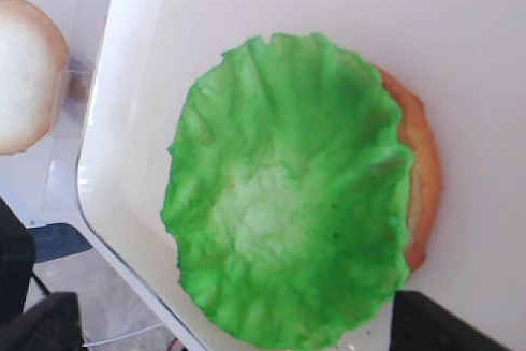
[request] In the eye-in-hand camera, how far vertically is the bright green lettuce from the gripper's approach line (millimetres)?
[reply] up: 1 mm
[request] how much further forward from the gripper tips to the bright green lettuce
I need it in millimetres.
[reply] 70 mm
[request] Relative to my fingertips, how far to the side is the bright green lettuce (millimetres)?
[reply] right: 18 mm
